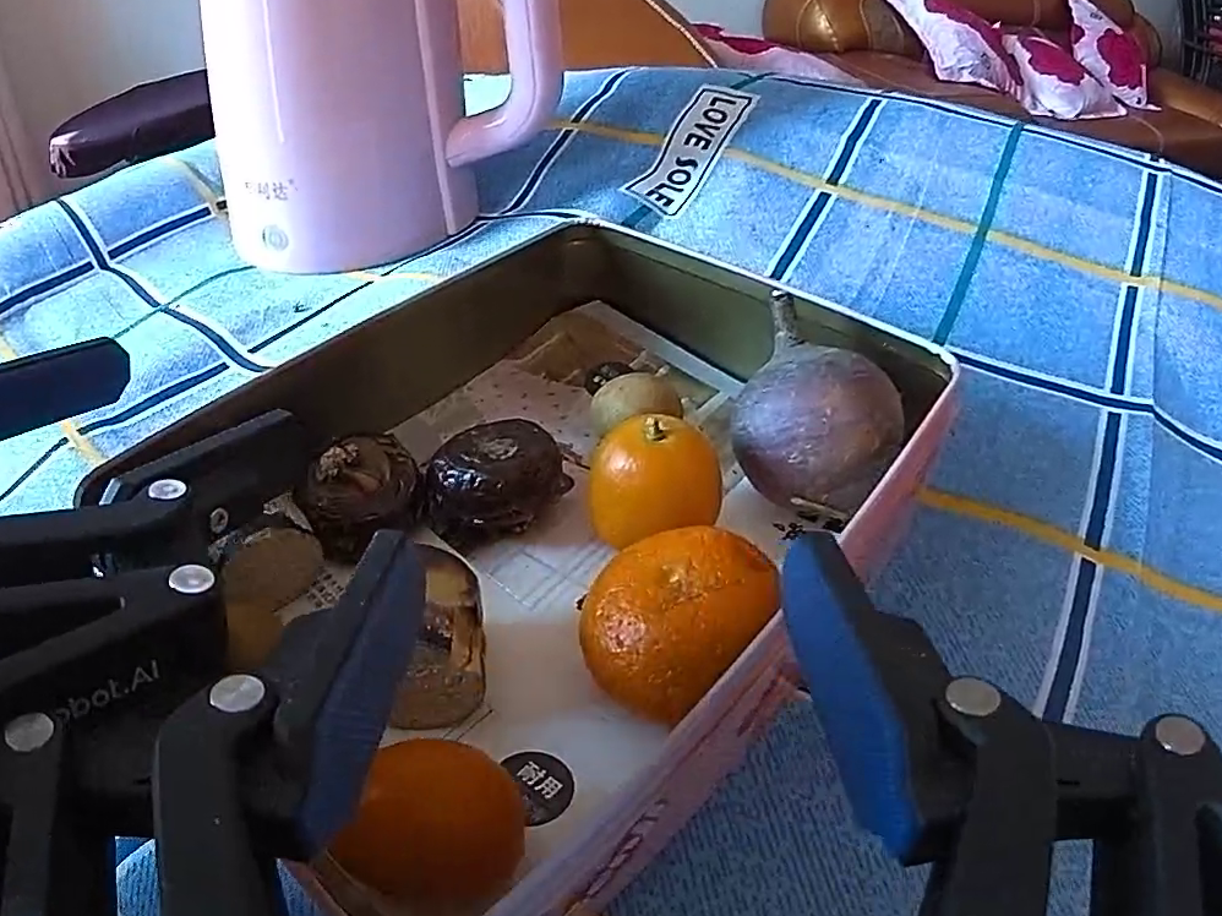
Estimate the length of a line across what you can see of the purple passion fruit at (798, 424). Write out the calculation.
Real size ≈ 4.6 cm
Edge pixels: (752, 485), (855, 351)
Size in pixels = √((855 - 752)² + (485 - 351)²) = 169 px
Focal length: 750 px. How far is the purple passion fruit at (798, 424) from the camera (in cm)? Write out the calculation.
Depth = focal length × real size / size in pixels = 750 × 4.6 / 169 = 20.4 cm
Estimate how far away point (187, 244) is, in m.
0.380
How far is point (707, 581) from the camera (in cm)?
14.8
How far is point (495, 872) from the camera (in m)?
0.112
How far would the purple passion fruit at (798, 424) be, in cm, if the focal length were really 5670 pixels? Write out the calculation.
Depth = focal length × real size / size in pixels = 5670 × 4.6 / 169 = 154.3 cm
